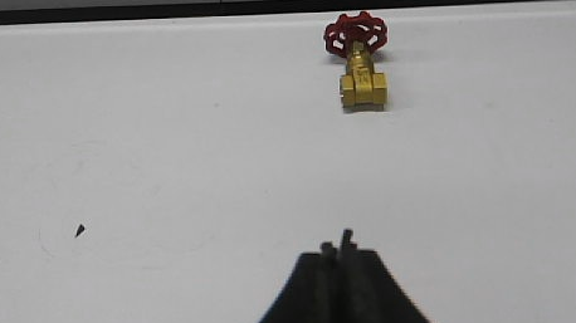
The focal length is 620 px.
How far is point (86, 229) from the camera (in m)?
0.404
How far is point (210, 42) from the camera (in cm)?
53.3
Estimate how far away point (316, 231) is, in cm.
40.2
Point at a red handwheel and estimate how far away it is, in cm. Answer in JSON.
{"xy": [365, 28], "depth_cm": 48.7}
